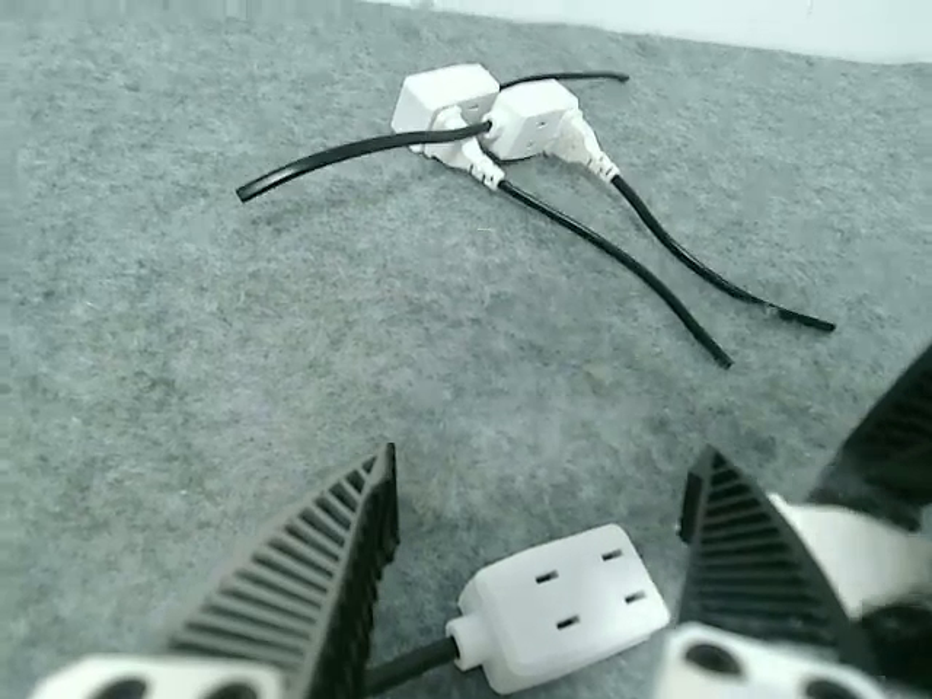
[request] Report the longest visible dimension of the white socket @ [561, 603]. (in cm) No need to be exact. Leave out the unit.
[reply] 6
[request] Estimate how far from the lens the grey table @ [220, 291] is. (in cm) No need to be exact. Leave out the unit.
[reply] 23
[request] i need the depth for the white socket @ [561, 603]
(in cm) No need to be exact. Leave out the unit.
[reply] 17
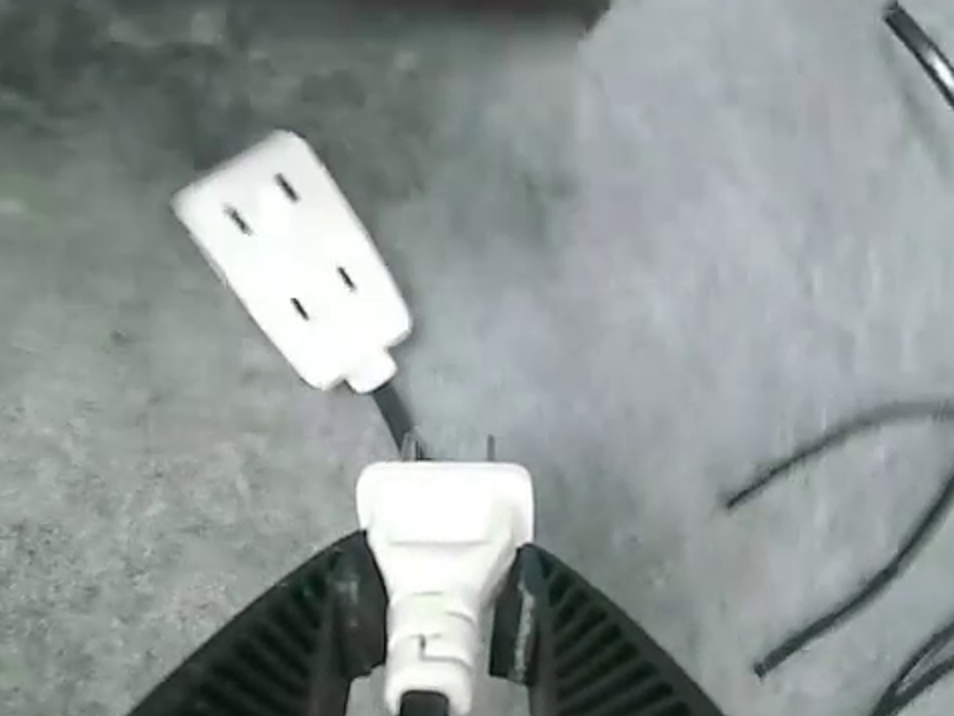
[request] Report the longest visible dimension of the white outlet block @ [295, 255]. (in cm) No need to be exact. Leave out the unit.
[reply] 6
[request] Estimate how far from the lens the white two-prong plug @ [443, 517] is. (in cm) No need to be exact. Leave out the unit.
[reply] 12
[request] i need the depth for the white outlet block @ [295, 255]
(in cm) No need to be exact. Leave out the unit.
[reply] 19
